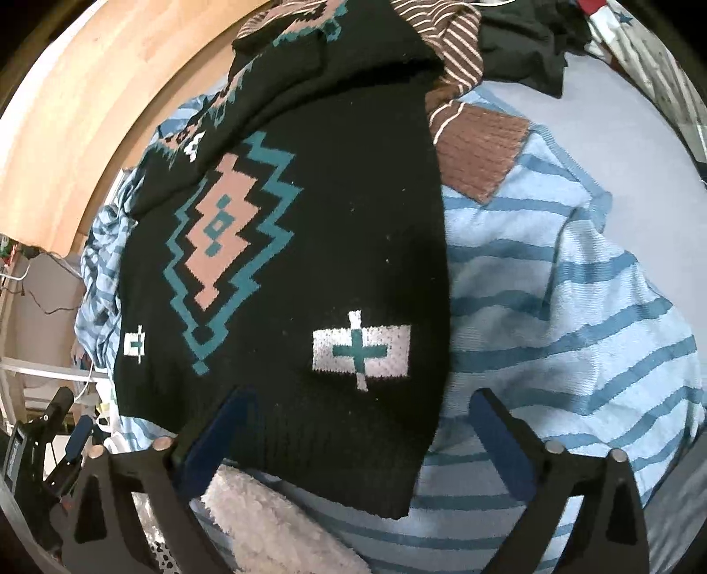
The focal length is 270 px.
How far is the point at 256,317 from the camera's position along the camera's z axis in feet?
0.716

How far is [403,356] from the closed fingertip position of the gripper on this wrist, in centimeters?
4.8

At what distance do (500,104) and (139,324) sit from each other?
0.493 m

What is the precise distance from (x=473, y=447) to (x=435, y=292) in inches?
4.24

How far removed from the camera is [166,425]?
0.819 ft

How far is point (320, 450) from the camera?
0.561ft

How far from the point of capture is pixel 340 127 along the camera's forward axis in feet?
0.673

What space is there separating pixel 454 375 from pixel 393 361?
0.042m

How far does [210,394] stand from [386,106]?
1.008ft

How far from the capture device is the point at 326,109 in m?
0.209

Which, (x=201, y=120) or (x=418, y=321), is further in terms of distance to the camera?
(x=201, y=120)

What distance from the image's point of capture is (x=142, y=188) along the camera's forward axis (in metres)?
0.341

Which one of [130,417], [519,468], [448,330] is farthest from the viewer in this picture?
[130,417]

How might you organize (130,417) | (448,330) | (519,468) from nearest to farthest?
(519,468) → (448,330) → (130,417)

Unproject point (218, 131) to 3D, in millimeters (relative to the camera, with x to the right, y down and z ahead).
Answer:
(-163, -212, 259)

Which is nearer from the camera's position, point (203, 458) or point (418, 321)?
point (203, 458)

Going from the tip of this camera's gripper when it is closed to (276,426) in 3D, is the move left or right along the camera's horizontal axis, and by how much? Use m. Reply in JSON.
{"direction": "left", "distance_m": 0.057}

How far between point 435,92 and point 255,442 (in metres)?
0.342

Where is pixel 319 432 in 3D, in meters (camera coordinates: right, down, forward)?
(-0.021, 0.088, 0.174)

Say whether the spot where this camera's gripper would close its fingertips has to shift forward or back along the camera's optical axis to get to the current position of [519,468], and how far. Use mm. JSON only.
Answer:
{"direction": "back", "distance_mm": 67}

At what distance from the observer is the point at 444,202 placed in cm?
18.4

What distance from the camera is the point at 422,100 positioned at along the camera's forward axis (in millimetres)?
180

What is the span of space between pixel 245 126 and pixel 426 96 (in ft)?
0.629

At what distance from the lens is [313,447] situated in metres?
0.174

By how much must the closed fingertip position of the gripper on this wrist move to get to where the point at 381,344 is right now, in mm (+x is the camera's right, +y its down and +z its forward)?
(18, -11, 43)

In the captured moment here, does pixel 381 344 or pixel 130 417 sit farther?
pixel 130 417

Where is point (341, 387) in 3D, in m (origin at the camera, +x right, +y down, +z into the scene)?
(-0.006, 0.056, 0.177)
